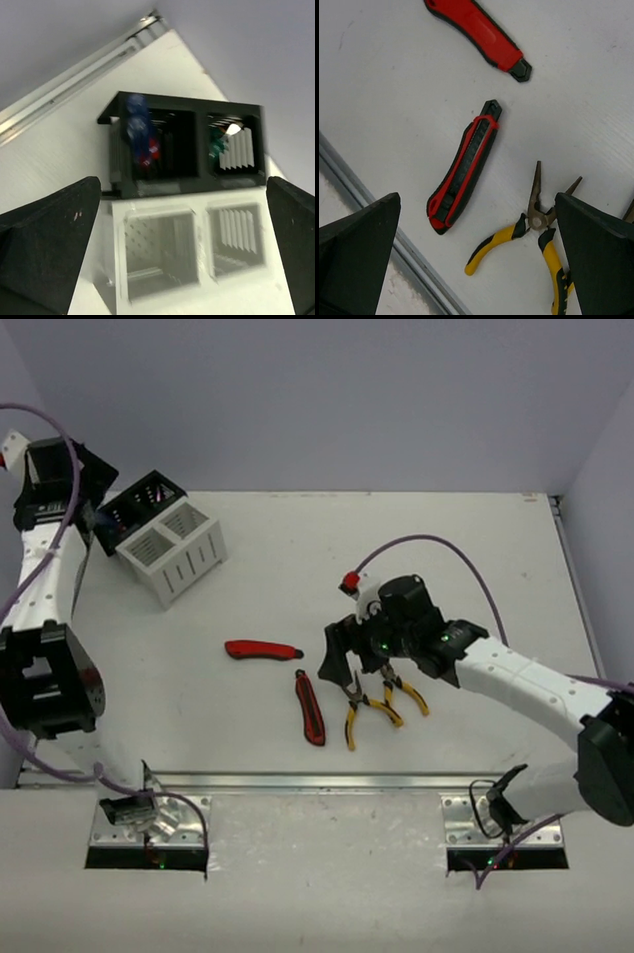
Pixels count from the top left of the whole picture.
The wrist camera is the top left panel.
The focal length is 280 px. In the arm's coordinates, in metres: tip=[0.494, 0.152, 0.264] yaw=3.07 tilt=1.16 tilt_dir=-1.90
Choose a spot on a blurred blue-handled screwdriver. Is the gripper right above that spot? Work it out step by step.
Blurred blue-handled screwdriver: at (135, 119)
Spot straight below the gripper: (117, 194)
Gap right in the image ≈ 0.007 m
Gap up in the image ≈ 0.069 m
Image right, in the arm's axes = (cos(yaw), sin(yaw)) = (cos(3.07), sin(3.07)) = (-0.997, 0.072)
Image up, in the arm's axes = (-sin(yaw), cos(yaw)) = (-0.072, -0.997)
Move = gap right × image right + gap up × image up = 0.007 × (-0.997, 0.072) + 0.069 × (-0.072, -0.997) = (-0.012, -0.068) m
Goal = tip + move = (0.494, 0.152) + (-0.012, -0.068) = (0.482, 0.084) m
Length of the move = √((-0.012)² + (-0.068)²) = 0.069 m
Lined up (within 0.02 m)? 0.069 ≥ 0.02, so no
